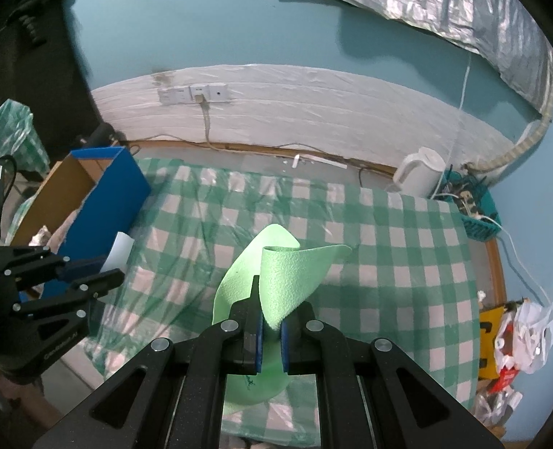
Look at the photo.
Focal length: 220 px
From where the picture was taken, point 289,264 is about 9.6 cm away.
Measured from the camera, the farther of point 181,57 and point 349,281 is point 181,57.
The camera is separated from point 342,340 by 6.9 cm.
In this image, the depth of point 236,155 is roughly 96.8 cm.
